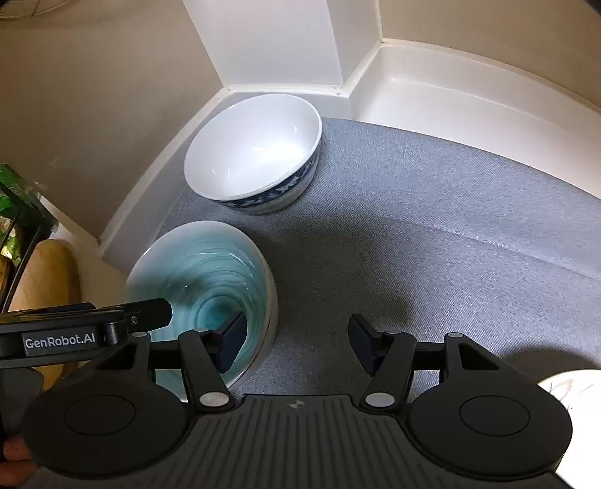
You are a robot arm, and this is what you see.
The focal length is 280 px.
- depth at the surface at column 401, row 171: 222 millimetres
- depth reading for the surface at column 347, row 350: 170 millimetres
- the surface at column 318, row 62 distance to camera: 205 millimetres
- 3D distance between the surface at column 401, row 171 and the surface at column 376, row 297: 115 millimetres
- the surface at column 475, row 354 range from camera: 75 millimetres
